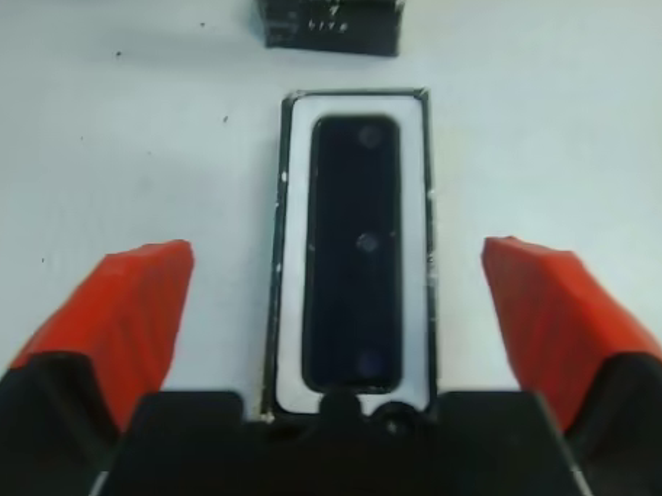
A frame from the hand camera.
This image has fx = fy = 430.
Q1. Which one is more distant from the lens: the spot at pixel (360, 329) or the spot at pixel (70, 229)?
A1. the spot at pixel (70, 229)

Q2. Give the depth of the spot at pixel (318, 125) relative to the camera. Round it.
A2. 0.15 meters

Q3. What's the distance between the spot at pixel (318, 125) and the spot at pixel (70, 229)? Round it.
A3. 0.10 meters

Q4. the depth at the spot at pixel (186, 131)? Round it.
A4. 0.17 meters

Q5. How far is the spot at pixel (360, 329) to the spot at pixel (186, 131)? Round it.
A5. 0.11 meters

Q6. Compute the depth of the spot at pixel (513, 173) in camera coordinates. Round it.
A6. 0.16 meters

Q7. How much distance separates the camera from the spot at pixel (99, 215)? Round it.
A7. 0.16 meters

Q8. What's the camera's distance to the spot at pixel (176, 168)? Round it.
A8. 0.17 meters

